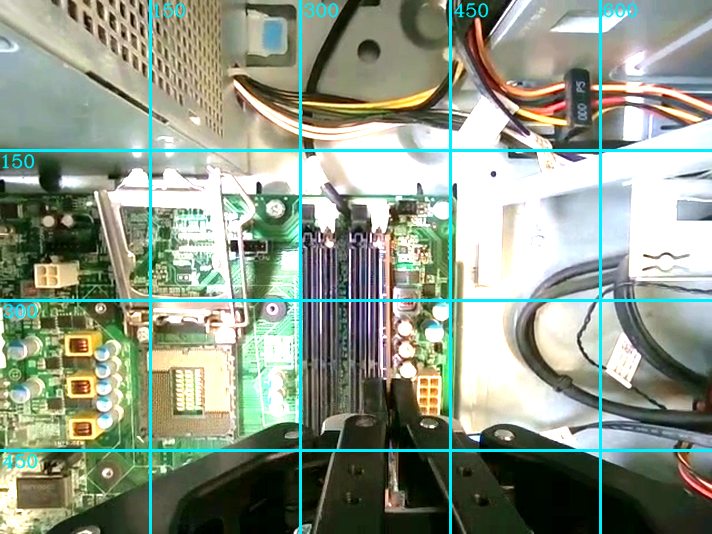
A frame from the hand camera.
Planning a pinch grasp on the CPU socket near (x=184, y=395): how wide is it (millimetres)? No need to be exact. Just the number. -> 41
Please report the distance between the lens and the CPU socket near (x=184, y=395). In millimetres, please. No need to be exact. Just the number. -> 194
